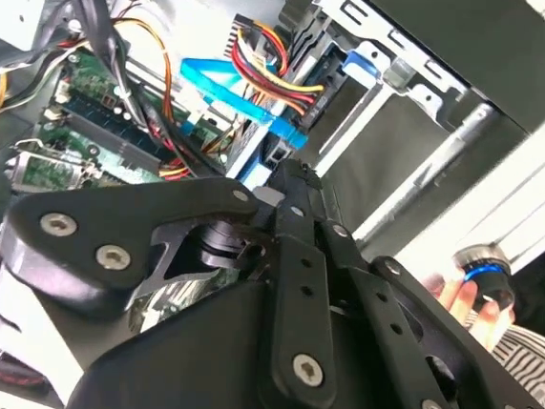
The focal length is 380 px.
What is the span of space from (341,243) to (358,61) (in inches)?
3.90

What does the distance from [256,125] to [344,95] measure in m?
0.058

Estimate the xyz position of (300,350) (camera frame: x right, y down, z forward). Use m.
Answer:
(0.005, 0.026, 0.066)

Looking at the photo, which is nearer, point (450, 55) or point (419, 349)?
point (419, 349)

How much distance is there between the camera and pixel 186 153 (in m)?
0.289

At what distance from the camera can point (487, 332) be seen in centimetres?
42.8

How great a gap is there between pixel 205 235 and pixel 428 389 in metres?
0.065

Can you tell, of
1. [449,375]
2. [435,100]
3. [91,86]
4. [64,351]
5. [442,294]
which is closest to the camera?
[64,351]

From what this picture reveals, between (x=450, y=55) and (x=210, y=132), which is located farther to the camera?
(x=210, y=132)

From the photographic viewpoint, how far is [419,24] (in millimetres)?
156

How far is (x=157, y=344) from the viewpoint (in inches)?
2.44

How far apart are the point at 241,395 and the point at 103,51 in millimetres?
245

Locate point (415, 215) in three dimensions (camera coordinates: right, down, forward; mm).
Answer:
(78, 6, 207)

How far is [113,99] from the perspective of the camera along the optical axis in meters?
0.328

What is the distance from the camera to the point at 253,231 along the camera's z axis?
4.31 inches

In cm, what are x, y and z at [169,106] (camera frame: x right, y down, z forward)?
(-8.2, -7.8, 30.0)

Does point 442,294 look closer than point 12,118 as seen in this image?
No

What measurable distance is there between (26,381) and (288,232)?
1.085ft

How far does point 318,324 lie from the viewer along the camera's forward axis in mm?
74

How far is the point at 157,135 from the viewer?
0.295 meters

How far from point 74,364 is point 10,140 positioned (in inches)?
13.41

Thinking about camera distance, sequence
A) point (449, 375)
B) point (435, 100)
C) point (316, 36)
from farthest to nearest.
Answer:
point (316, 36) > point (435, 100) > point (449, 375)

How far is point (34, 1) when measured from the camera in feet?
0.537
